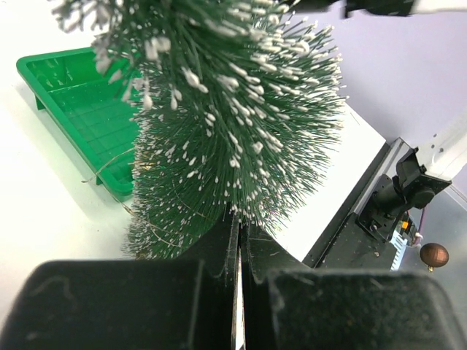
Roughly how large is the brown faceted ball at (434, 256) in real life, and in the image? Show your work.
True span ~ 4.6 cm
Endpoints: (434, 243), (434, 267)
Apparent span = 267 - 243 = 24 px
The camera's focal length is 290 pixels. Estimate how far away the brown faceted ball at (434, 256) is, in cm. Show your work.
Depth = focal length * true span / apparent span = 290 * 4.6 / 24 = 55.6 cm
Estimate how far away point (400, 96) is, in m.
0.77
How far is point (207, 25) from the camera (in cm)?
8.2
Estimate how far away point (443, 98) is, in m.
0.71
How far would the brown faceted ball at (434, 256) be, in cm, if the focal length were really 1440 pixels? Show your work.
Depth = focal length * true span / apparent span = 1440 * 4.6 / 24 = 276.0 cm
